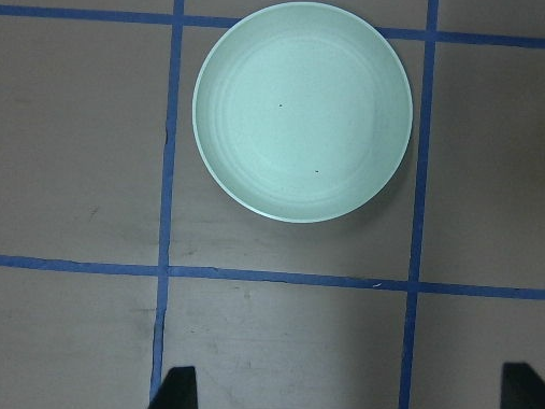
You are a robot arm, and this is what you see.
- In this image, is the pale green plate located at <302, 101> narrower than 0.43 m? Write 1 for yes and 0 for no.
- 1
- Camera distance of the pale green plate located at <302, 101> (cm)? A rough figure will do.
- 47 cm
